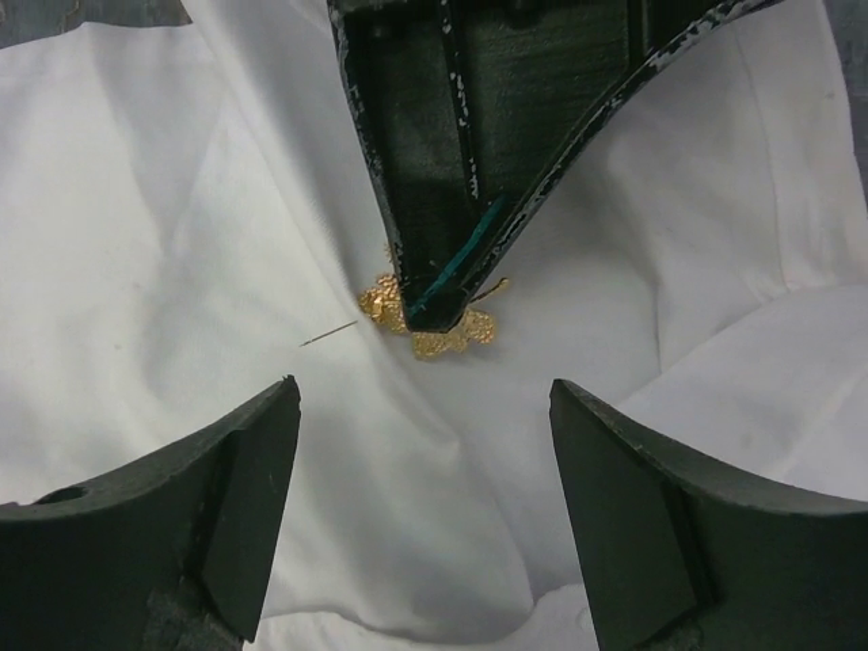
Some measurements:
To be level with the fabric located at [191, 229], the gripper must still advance 6.1 centimeters.
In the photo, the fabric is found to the left of the gripper.
